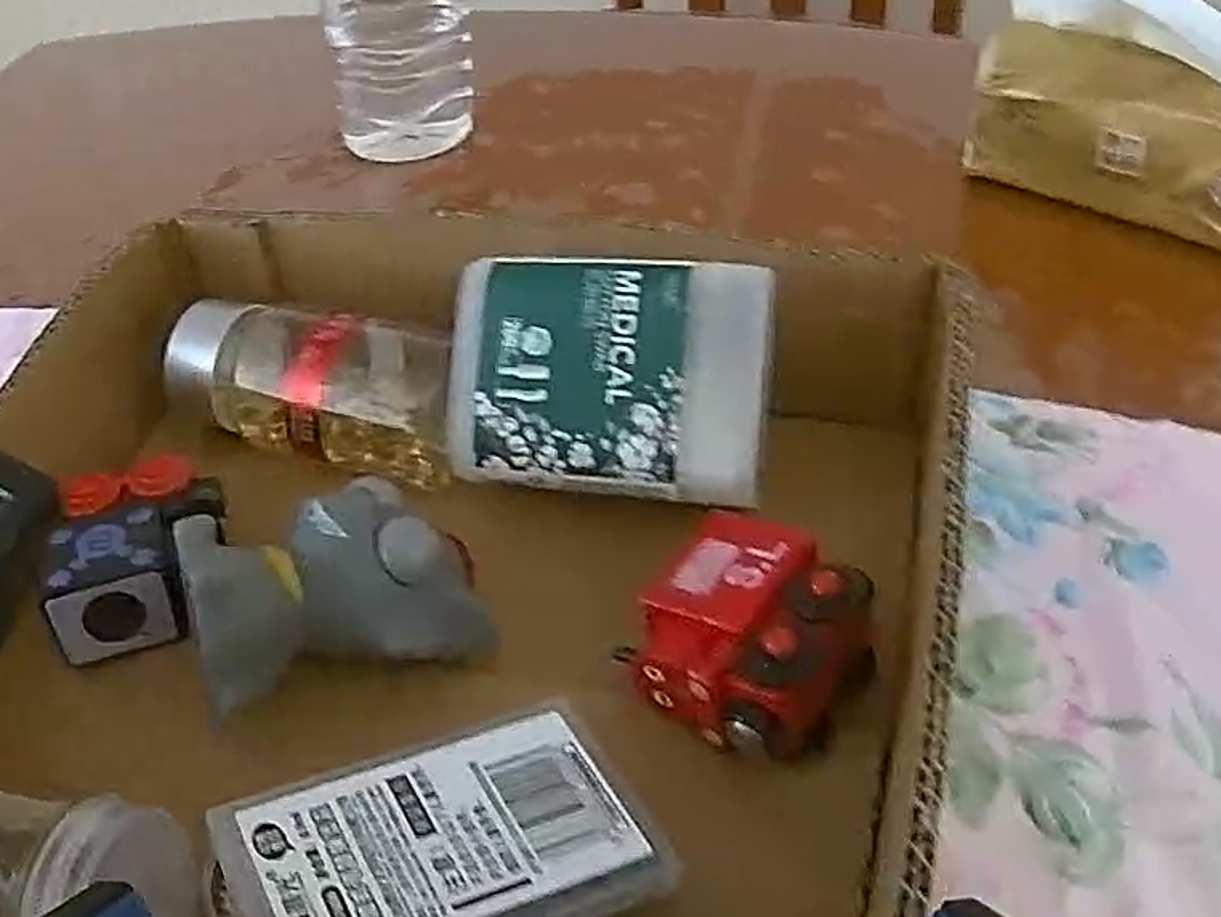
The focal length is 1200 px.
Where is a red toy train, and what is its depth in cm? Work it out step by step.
Location: (755, 629)
Endpoints: (664, 576), (842, 696)
Size in the image = √((842 − 664)² + (696 − 576)²) = 215 px
Actual size ≈ 5.0 cm
Distance = focal length × actual size ÷ size in the image = 1200 × 5.0 ÷ 215 = 27.9 cm
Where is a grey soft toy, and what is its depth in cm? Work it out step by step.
Location: (362, 577)
Endpoints: (189, 621), (465, 556)
Size in the image = √((465 − 189)² + (621 − 556)²) = 284 px
Actual size ≈ 6.7 cm
Distance = focal length × actual size ÷ size in the image = 1200 × 6.7 ÷ 284 = 28.3 cm
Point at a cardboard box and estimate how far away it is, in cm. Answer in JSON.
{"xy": [808, 853], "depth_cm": 25.5}
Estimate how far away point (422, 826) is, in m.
0.24
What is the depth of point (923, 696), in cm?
21.2
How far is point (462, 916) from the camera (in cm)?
23.0
